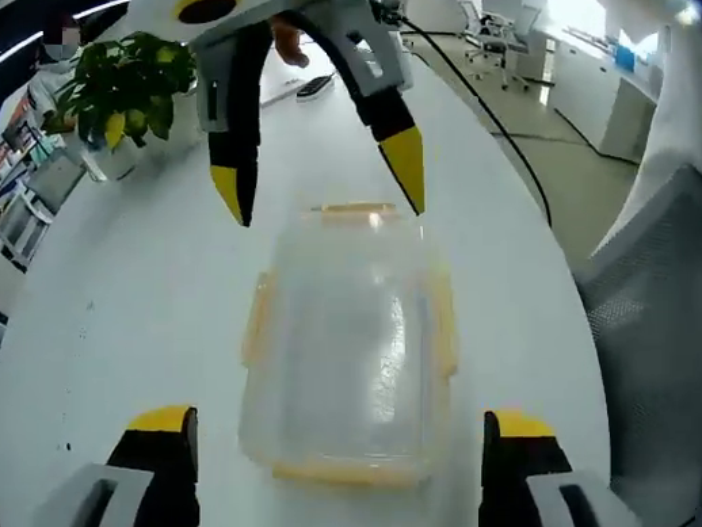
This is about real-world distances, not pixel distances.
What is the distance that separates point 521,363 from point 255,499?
0.235 m

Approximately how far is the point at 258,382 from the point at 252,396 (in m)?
0.013

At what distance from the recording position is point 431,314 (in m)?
0.226

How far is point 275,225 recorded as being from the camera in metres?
0.313

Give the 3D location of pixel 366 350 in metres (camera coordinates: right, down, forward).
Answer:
(0.012, 0.068, 0.217)

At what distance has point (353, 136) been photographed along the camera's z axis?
40.1cm

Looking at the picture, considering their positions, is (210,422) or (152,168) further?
(152,168)

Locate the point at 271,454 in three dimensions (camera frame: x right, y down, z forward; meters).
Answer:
(-0.060, 0.144, 0.177)

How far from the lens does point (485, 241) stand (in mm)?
260

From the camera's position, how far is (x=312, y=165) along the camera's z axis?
1.214ft

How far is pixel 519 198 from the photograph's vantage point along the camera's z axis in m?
0.287

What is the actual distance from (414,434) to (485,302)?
12.3 centimetres

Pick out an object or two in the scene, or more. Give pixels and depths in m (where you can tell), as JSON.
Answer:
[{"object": "grey mesh chair", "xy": [675, 339]}, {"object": "clear plastic container", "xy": [347, 331]}, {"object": "potted plant", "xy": [124, 86]}, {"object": "black cable", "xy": [493, 117]}, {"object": "white table", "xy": [117, 310], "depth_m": 0.281}]

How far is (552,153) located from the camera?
60.45 inches

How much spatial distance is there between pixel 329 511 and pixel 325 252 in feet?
0.748

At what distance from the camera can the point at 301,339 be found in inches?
9.04

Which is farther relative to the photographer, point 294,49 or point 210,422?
point 210,422

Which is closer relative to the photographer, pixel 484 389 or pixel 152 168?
pixel 484 389
